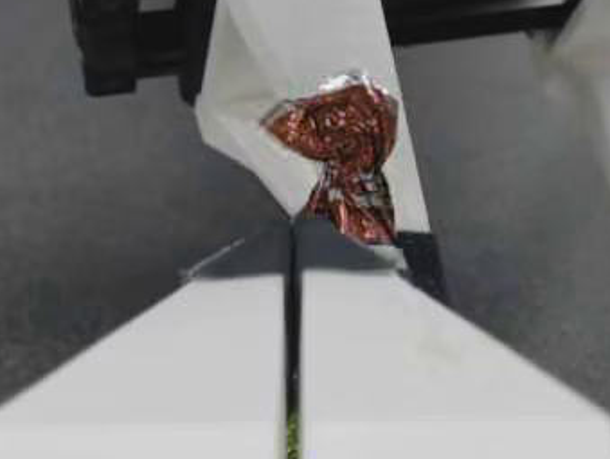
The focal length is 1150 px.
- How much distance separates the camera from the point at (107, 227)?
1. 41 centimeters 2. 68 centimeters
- 1
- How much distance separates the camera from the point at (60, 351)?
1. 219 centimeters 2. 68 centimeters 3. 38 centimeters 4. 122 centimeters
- 3
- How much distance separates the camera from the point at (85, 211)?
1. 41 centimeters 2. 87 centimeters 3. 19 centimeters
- 1
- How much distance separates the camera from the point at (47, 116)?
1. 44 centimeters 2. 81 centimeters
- 1
